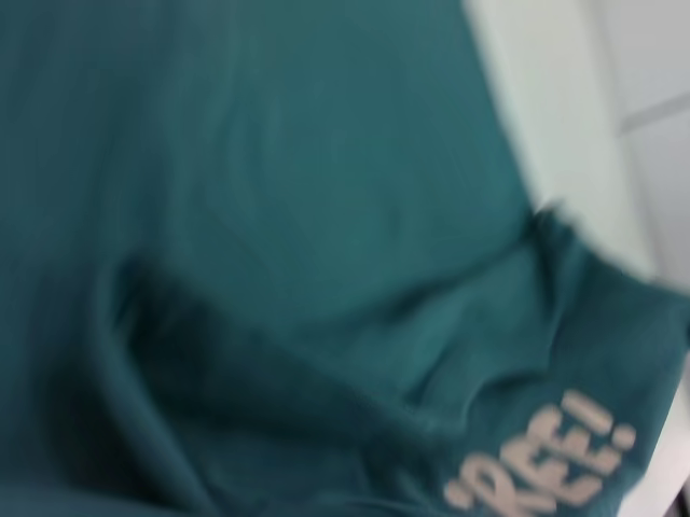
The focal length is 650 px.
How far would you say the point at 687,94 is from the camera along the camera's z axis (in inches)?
27.96

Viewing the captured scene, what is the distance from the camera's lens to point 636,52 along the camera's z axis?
2.370 ft
